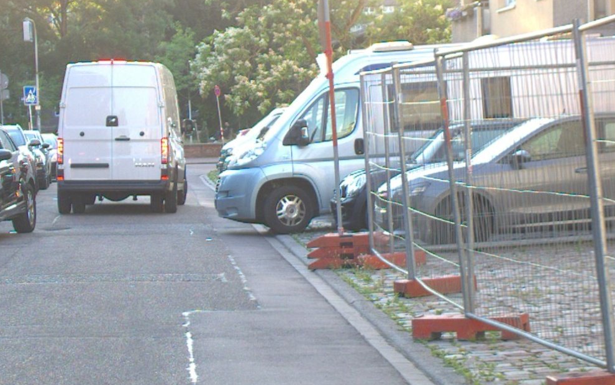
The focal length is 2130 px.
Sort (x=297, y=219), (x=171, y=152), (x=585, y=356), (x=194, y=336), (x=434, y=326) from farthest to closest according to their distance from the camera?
(x=171, y=152) > (x=297, y=219) > (x=194, y=336) > (x=434, y=326) > (x=585, y=356)

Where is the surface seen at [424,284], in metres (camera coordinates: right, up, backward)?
(1.00, -0.78, -18.30)

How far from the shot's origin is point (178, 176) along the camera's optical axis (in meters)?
35.6

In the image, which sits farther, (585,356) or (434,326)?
(434,326)

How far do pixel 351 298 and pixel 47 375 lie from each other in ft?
20.8

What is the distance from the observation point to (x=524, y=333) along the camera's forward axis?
1429 centimetres

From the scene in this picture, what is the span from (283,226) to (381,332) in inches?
513

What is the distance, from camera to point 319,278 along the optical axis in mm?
21611

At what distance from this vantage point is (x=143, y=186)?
35577 millimetres

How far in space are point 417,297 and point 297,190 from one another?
440 inches

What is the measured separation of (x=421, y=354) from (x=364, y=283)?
5.85 m

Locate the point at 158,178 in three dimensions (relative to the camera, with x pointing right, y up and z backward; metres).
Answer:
(-2.51, 0.22, -35.60)

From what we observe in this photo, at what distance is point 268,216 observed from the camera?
29.0 m

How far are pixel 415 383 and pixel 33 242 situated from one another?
16.1 metres

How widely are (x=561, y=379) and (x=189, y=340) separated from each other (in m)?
3.71

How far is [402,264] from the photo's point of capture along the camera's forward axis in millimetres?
21597

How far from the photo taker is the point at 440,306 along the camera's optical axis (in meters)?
17.9

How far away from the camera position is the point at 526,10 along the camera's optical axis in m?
50.3

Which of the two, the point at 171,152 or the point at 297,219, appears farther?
the point at 171,152

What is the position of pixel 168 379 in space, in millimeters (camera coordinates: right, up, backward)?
(-865, -1154, -13209)

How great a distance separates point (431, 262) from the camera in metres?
18.2

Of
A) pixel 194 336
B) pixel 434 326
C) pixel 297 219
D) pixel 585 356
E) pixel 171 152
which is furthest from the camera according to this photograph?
pixel 171 152
